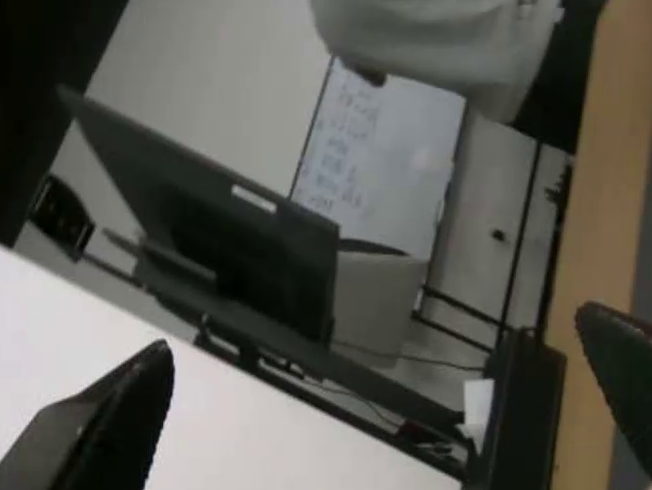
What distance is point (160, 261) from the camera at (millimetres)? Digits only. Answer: 1019
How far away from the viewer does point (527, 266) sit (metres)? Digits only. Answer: 3.13
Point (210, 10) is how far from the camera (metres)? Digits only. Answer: 3.40
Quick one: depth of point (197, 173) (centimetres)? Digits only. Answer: 88
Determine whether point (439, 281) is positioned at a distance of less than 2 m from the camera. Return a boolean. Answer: false
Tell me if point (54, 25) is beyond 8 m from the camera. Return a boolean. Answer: false
